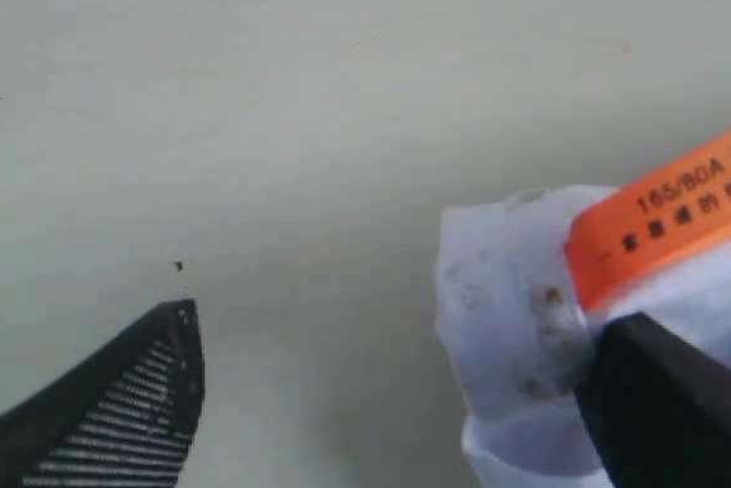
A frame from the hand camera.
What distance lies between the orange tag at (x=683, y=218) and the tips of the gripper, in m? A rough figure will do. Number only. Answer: 0.06
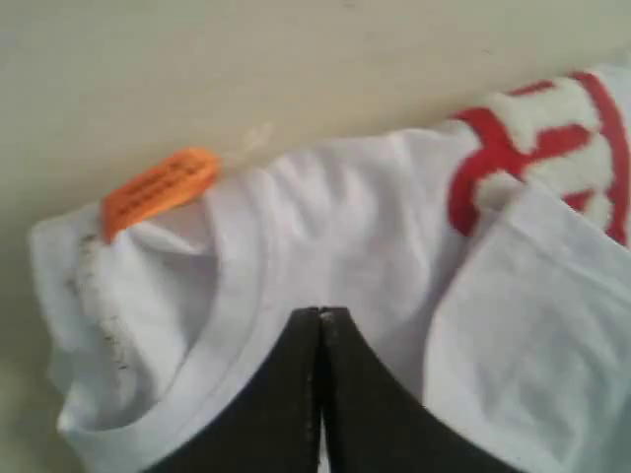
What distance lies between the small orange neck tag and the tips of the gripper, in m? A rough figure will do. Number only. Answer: 0.09
